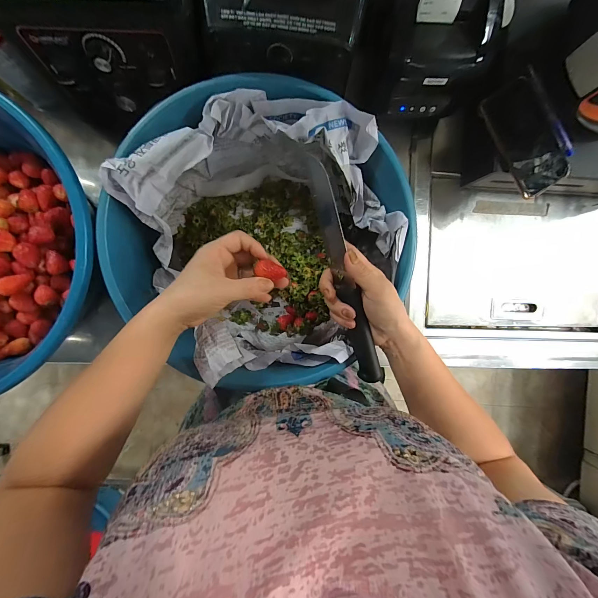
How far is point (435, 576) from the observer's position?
146mm

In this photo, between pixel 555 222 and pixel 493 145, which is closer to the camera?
pixel 493 145

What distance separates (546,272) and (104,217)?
2.480ft

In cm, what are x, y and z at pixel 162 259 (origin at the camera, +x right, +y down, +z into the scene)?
(-18.1, -5.2, 37.3)

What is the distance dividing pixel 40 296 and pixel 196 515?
37.6cm

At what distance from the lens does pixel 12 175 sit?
37.9 cm

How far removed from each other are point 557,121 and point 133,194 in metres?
0.59

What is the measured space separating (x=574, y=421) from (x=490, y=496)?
1.59 metres

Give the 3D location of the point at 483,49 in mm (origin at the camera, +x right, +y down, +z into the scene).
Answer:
(244, -330, 372)

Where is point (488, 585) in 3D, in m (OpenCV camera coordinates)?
(0.094, 0.143, 0.140)

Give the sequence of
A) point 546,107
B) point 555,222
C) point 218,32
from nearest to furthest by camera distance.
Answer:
point 218,32
point 546,107
point 555,222

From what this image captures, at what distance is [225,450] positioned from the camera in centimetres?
18.9

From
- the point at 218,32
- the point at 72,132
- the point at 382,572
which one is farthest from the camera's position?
the point at 72,132

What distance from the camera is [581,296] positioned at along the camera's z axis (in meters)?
0.55

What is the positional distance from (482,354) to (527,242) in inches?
18.71

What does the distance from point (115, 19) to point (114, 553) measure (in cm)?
45.1

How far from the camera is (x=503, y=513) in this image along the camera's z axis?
16.5 cm

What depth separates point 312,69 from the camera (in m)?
0.33

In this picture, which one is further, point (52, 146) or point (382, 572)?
point (52, 146)

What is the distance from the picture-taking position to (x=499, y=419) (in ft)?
4.42

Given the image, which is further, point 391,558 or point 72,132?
point 72,132

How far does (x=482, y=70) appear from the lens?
38.3 cm

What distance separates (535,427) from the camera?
1.31 m
